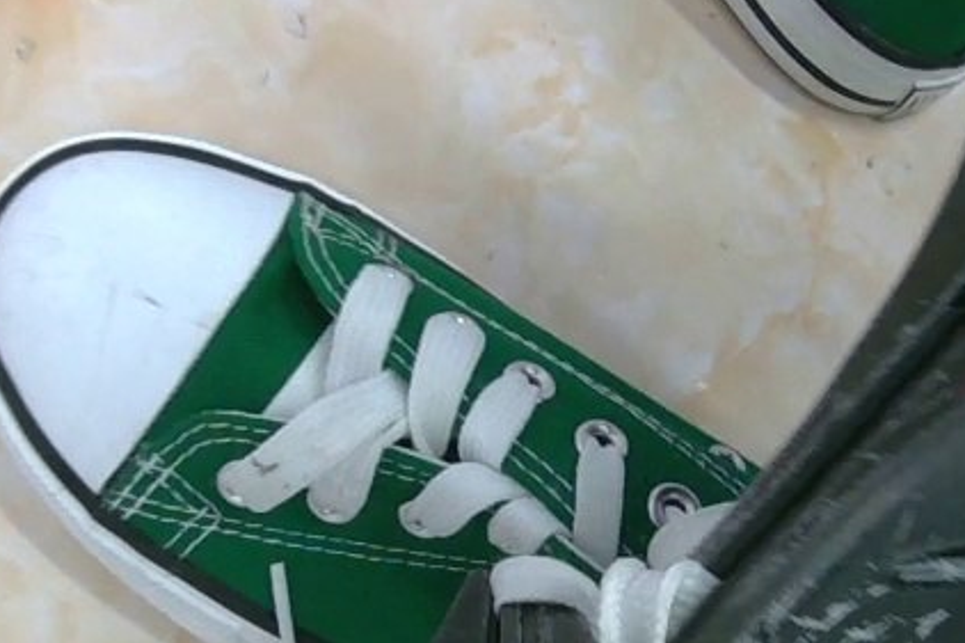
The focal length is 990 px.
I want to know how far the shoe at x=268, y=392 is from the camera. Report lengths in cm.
18 centimetres
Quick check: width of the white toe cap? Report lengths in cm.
5 centimetres
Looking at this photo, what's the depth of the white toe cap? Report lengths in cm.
19 centimetres
